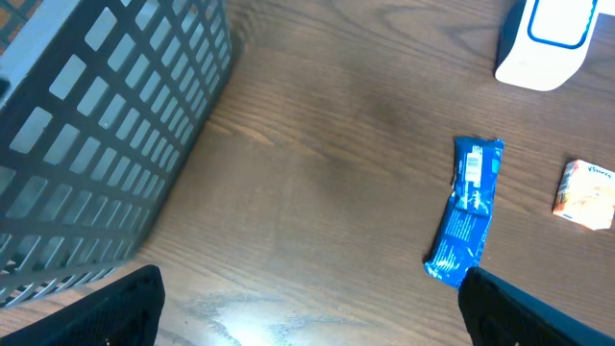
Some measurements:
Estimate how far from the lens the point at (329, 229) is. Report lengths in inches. Measured from the camera, the point at (329, 229) is 15.5 inches away.
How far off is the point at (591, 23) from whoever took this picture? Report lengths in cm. The point at (591, 23) lies at roughly 38.2 centimetres from the camera.
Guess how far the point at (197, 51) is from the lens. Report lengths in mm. The point at (197, 51) is at a depth of 310 millimetres.
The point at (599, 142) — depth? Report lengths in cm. Along the camera's viewing axis, the point at (599, 142) is 42.7 centimetres out.
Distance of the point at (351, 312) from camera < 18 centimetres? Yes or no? no
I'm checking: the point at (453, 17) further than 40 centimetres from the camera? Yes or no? yes
